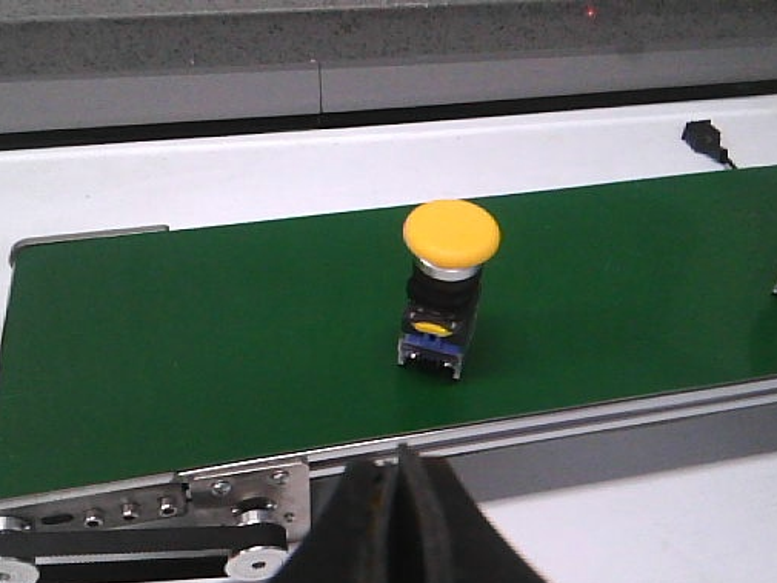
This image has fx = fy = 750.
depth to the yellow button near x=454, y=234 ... 286mm.
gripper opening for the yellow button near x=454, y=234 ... 36mm.
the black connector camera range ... 578mm.
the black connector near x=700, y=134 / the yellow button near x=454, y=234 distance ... 378mm.
